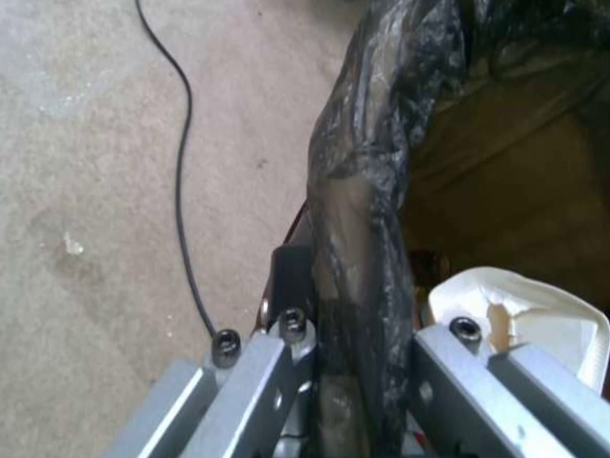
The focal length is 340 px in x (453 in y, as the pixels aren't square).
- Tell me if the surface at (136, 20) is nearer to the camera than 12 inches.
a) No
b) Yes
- a) No
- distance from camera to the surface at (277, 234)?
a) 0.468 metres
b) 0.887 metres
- a) 0.468 metres
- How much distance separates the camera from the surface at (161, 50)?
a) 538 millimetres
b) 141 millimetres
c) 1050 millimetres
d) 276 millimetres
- a) 538 millimetres
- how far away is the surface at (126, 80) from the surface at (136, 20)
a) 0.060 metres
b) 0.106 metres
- b) 0.106 metres
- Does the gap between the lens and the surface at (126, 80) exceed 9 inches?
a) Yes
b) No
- a) Yes
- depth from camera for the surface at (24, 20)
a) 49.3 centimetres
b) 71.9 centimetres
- a) 49.3 centimetres
